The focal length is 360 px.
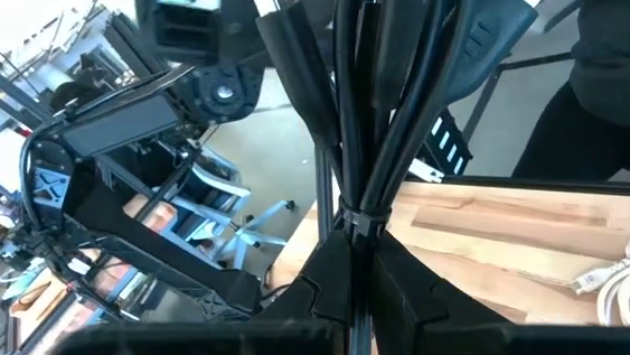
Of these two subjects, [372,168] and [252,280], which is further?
[252,280]

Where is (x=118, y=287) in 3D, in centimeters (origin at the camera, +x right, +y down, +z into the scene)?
(-74.6, 41.7, 138.7)

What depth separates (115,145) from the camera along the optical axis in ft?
1.16

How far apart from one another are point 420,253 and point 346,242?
0.51 meters

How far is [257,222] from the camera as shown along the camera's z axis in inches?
97.67

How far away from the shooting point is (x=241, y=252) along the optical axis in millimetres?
2275

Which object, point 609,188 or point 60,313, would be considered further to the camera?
point 60,313

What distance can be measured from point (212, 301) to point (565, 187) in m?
0.52

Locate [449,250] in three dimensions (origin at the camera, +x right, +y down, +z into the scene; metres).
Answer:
(0.203, 0.110, 0.535)

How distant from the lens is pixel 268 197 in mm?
2682

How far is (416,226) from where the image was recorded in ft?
1.99

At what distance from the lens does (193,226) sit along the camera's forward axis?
6.596 feet

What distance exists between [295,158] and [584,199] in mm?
2460

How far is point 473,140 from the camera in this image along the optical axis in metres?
2.15

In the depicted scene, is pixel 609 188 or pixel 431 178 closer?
pixel 609 188

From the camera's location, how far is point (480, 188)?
1.890ft

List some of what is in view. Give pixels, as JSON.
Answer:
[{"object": "tie", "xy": [357, 224]}]

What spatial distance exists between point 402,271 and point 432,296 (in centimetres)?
1.1
